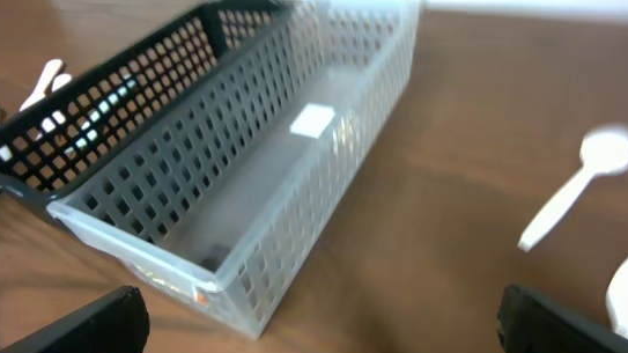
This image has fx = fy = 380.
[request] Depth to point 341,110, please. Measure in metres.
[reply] approximately 0.238m
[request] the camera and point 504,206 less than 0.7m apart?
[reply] yep
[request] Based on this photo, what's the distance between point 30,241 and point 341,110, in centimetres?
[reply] approximately 27.8cm
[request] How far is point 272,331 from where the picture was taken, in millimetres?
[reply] approximately 234mm
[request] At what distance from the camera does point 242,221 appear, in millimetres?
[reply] approximately 295mm
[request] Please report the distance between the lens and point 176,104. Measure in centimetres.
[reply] approximately 27.0cm
